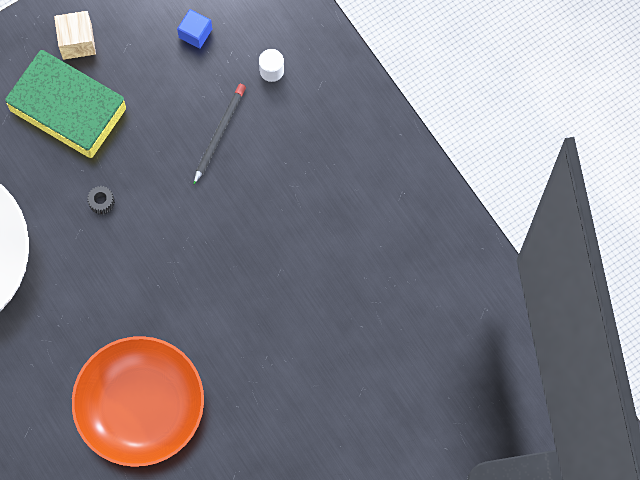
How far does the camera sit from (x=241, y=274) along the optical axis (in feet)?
6.19

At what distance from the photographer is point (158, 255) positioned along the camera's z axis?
6.207ft

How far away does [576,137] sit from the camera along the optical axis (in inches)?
109.98

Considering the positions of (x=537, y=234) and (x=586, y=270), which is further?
(x=537, y=234)

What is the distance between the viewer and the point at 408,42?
284.2 cm

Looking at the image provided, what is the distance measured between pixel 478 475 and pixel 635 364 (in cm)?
93.2

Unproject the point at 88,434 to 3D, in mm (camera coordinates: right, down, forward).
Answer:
(-243, 204, 1809)

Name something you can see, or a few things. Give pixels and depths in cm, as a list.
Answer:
- sponge (66, 103): 191.0 cm
- block (75, 35): 192.8 cm

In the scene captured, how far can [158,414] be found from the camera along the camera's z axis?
1.84m

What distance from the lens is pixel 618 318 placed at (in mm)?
2705

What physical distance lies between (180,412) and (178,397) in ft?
0.06

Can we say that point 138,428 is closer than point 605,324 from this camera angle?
No

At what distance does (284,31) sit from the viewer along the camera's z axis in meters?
1.97

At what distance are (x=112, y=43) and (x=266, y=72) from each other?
18.5 centimetres

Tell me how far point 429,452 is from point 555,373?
9.61 inches

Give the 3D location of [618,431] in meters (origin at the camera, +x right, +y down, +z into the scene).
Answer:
(0.240, 0.154, 1.386)

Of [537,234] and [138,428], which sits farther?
[138,428]

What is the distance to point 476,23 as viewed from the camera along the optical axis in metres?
2.85
